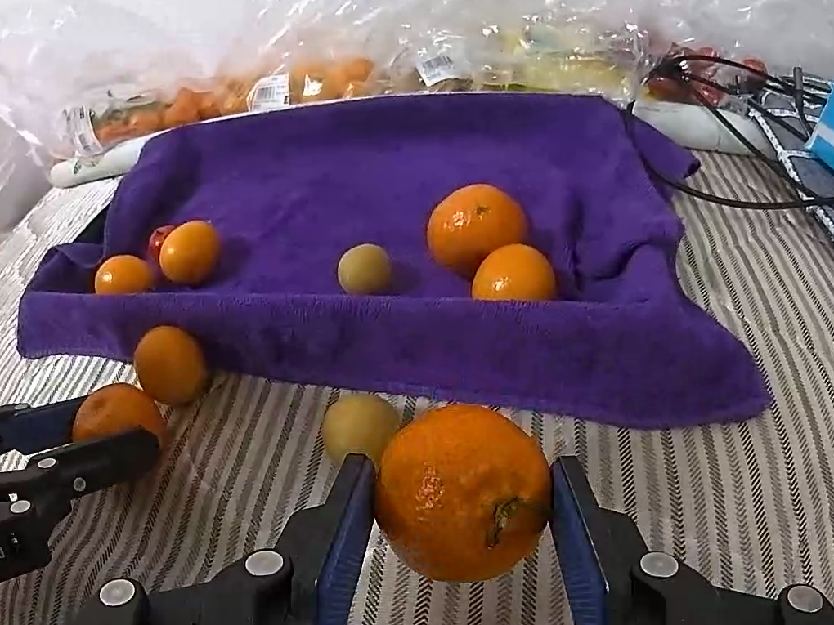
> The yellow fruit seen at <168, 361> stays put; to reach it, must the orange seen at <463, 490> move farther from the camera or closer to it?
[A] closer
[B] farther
B
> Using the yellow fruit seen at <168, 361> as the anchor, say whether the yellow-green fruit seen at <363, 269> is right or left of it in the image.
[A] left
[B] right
B
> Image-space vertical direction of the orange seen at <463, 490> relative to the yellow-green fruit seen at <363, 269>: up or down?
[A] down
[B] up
A
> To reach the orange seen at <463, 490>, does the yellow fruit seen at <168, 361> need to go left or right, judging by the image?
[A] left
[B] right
B
